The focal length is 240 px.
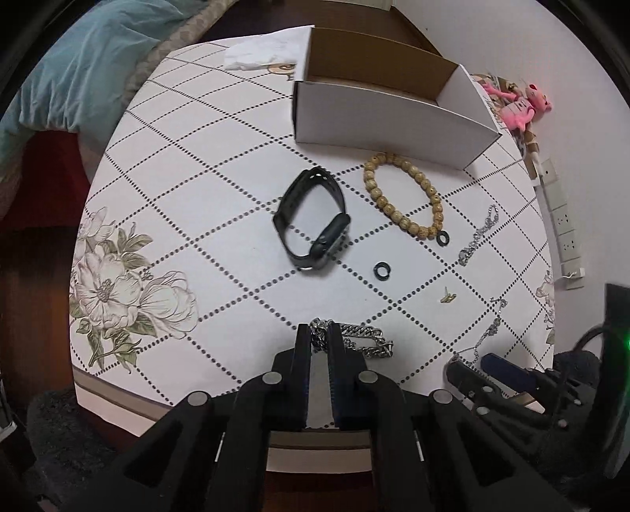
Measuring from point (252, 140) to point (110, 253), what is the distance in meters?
0.168

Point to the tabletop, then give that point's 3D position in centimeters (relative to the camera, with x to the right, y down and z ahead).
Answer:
(236, 166), at (-6.8, -8.7, 18.5)

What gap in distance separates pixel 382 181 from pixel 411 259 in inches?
2.82

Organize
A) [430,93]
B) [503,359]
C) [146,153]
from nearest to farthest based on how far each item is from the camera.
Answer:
1. [503,359]
2. [146,153]
3. [430,93]

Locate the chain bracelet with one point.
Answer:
[364,345]

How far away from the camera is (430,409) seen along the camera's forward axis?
0.064m

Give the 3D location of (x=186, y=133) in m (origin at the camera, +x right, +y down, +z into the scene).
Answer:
(-0.130, -0.133, 0.188)

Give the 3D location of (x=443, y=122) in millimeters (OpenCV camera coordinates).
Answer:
(102, -117, 149)

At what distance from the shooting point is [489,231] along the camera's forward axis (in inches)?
7.88

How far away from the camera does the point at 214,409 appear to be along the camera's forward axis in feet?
0.229

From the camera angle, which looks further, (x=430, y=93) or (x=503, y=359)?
(x=430, y=93)

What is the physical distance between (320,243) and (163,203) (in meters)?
0.143

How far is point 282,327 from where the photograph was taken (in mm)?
165

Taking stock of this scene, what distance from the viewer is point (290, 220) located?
178mm

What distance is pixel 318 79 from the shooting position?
21.3 cm

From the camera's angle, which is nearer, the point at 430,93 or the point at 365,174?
the point at 365,174

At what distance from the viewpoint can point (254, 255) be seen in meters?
0.172

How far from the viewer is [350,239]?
0.182 m
